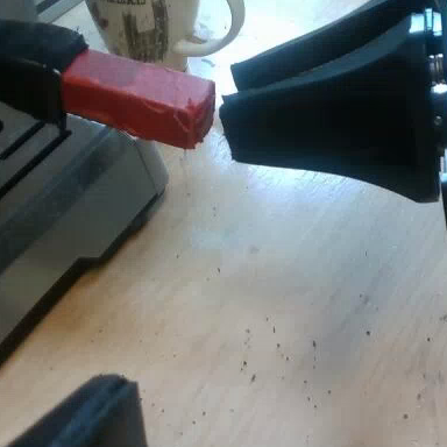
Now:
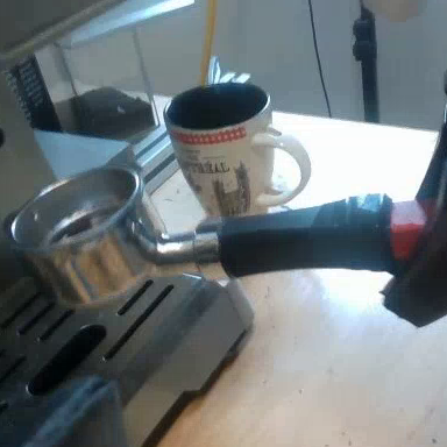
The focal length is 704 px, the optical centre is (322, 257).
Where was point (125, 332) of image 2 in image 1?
[7, 180]
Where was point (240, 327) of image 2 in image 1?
[151, 191]
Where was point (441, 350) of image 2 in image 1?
[379, 236]
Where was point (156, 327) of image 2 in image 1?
[48, 178]
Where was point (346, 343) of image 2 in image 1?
[273, 220]
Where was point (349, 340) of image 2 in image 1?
[277, 217]
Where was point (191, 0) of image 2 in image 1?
out of view
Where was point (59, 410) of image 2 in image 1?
on the gripper
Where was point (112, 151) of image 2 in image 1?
out of view
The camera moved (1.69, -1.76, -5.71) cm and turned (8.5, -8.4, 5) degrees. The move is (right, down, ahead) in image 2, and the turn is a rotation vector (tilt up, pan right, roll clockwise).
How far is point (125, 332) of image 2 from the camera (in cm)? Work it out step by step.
In image 1: (7, 180)
Lens distortion: small
Without the rotation = (7, 180) rotated by (-8.5, 8.4, -5) degrees = (124, 308)
Parallax in y = 308 − 332 = -24 px
Pixels from centre = 308 − 257 = 51 px
Depth = (focal length × move down − pixels from centre × move ahead) ÷ parallax = (704 × (-1.76) − 51 × (-5.71)) ÷ (-24) = (-1239.04 − (-291.21)) ÷ (-24) = -947.83 ÷ (-24) = 39.5 cm
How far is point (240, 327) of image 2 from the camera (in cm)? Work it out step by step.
In image 1: (151, 191)
Lens distortion: small
Without the rotation = (151, 191) rotated by (-8.5, 8.4, -5) degrees = (257, 306)
Parallax in y = 306 − 327 = -21 px
Pixels from centre = 306 − 257 = 49 px
Depth = (focal length × move down − pixels from centre × move ahead) ÷ parallax = (704 × (-1.76) − 49 × (-5.71)) ÷ (-21) = (-1239.04 − (-279.79)) ÷ (-21) = -959.25 ÷ (-21) = 45.7 cm
